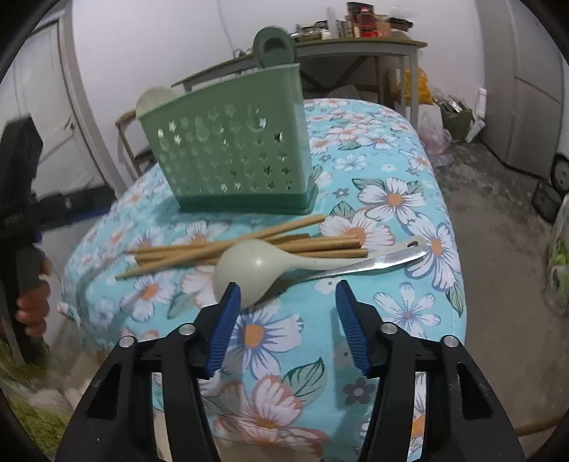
**Find out if the pale plastic ladle at (256, 266) is farther than 7.2 centimeters from the camera
(yes/no)
It may not be in the frame, in which case answer "skip".**
Yes.

**Where in the image do you see the floral tablecloth, and how far from the camera (in cm)? It may not be in the frame, in which case answer "skip".**
(391, 184), 21 centimeters

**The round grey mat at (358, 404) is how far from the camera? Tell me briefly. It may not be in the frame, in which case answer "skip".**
skip

**How long would a straight line from point (349, 66) to point (226, 199) be? Tell me briefly.**
distance from point (349, 66) to point (226, 199) is roughly 166 centimeters

